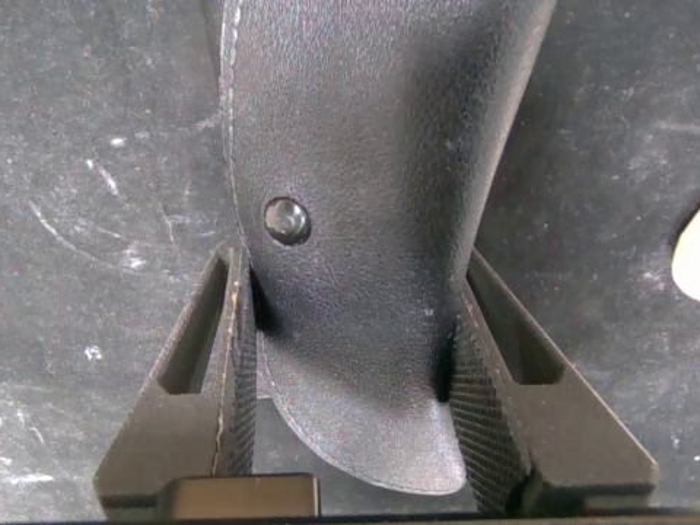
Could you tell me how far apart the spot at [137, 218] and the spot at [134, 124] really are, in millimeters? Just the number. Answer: 25
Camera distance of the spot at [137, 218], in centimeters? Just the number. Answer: 12.2
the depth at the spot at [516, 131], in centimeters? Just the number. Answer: 12.1
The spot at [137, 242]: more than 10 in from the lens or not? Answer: no
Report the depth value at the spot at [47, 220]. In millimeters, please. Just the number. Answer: 119
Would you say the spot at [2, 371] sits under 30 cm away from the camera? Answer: yes
